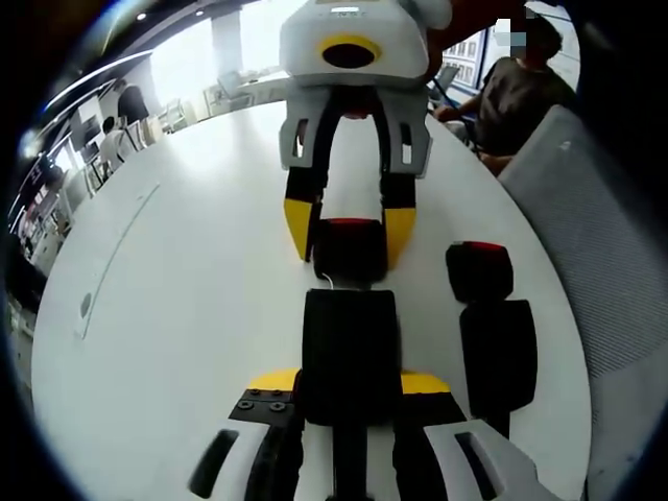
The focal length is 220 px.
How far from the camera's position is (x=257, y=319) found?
0.459ft

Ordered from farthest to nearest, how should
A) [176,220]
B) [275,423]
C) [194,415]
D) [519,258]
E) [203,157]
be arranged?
[203,157] > [176,220] > [519,258] > [194,415] > [275,423]

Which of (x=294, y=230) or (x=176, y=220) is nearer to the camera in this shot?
(x=294, y=230)

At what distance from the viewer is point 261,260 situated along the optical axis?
16.9 centimetres

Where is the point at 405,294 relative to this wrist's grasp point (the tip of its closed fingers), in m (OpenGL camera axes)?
(0.040, 0.038, -0.036)

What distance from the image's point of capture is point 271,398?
7.5 centimetres

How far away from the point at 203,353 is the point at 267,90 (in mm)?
2427

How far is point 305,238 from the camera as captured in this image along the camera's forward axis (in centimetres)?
15.7

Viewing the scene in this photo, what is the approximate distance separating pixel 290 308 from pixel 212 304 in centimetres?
6.4

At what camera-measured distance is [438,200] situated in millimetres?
216

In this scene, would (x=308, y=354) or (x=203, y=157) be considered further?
(x=203, y=157)

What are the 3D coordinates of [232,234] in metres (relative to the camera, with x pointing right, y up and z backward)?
(-0.104, 0.030, -0.186)

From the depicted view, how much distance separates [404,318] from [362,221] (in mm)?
74

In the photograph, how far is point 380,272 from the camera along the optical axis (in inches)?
6.15

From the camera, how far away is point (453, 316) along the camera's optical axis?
0.142 metres

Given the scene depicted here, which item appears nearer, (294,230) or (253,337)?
(253,337)

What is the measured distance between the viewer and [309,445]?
0.311 ft

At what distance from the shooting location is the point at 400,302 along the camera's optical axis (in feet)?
0.488

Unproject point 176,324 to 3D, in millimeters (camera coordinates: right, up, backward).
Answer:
(-131, -45, -133)

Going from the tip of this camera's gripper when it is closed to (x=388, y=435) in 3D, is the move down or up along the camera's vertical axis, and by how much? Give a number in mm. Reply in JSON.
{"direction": "down", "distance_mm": 39}

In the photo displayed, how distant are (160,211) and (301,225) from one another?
23.1 cm

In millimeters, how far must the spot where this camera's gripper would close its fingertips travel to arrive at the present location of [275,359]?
47

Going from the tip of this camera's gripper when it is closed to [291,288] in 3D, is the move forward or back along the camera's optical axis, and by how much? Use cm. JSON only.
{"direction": "forward", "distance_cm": 3.9}

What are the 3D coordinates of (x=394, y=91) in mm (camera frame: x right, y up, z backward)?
(31, 108, -102)

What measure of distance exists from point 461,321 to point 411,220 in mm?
77

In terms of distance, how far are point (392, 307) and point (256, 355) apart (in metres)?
0.090

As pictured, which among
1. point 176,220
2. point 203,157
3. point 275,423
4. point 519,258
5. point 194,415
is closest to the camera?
point 275,423
